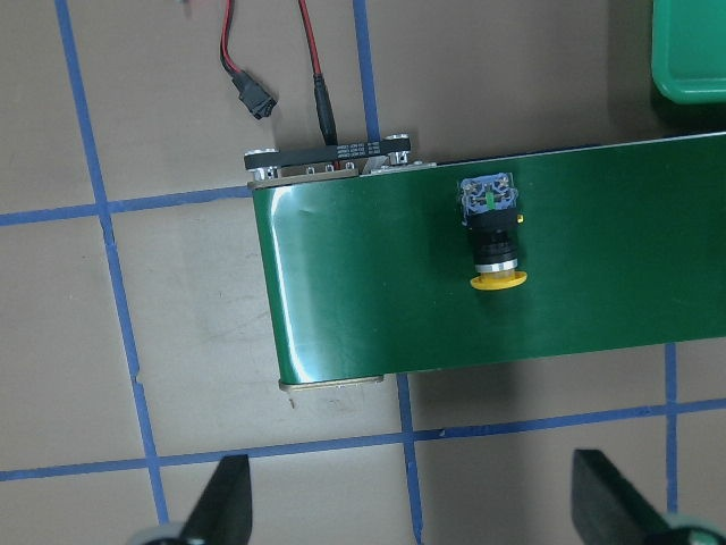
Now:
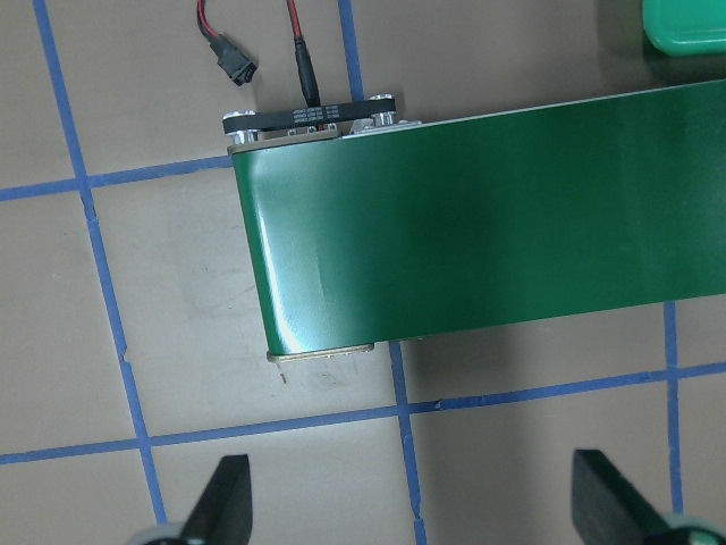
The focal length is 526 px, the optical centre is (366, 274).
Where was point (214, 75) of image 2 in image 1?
[235, 109]
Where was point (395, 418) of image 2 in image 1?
[400, 444]
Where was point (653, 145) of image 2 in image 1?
[659, 193]
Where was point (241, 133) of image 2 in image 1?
[261, 169]
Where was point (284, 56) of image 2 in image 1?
[303, 92]
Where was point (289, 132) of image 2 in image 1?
[308, 169]
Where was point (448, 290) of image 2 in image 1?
[458, 326]
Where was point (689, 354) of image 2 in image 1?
[687, 391]
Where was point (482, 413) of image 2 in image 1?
[485, 442]
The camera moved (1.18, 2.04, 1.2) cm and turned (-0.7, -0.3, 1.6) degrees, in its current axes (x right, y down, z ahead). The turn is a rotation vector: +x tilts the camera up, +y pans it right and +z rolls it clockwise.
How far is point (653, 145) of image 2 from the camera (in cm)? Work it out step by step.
In image 1: (659, 193)
Lens distortion: small
Corrected for the turn = (659, 193) rotated by (0.7, 0.3, -1.6) degrees = (661, 178)
Shift in y = 178 − 145 = 33 px
Pixels from centre = 178 − 274 = -96 px
Depth = (focal length × move down − pixels from centre × move ahead) ÷ shift = (526 × 2.04 − (-96) × 1.2) ÷ 33 = (1073.04 − (-115.2)) ÷ 33 = 1188.24 ÷ 33 = 36.0 cm
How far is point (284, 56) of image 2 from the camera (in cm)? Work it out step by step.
In image 1: (303, 92)
Lens distortion: small
Corrected for the turn = (303, 92) rotated by (0.7, 0.3, -1.6) degrees = (300, 87)
Shift in y = 87 − 56 = 31 px
Pixels from centre = 87 − 274 = -187 px
Depth = (focal length × move down − pixels from centre × move ahead) ÷ shift = (526 × 2.04 − (-187) × 1.2) ÷ 31 = (1073.04 − (-224.4)) ÷ 31 = 1297.44 ÷ 31 = 41.9 cm
